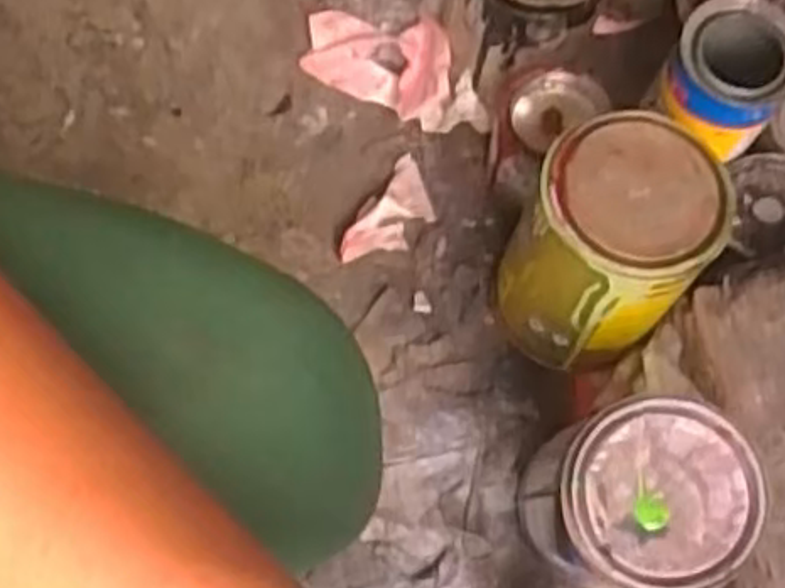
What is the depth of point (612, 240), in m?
0.574
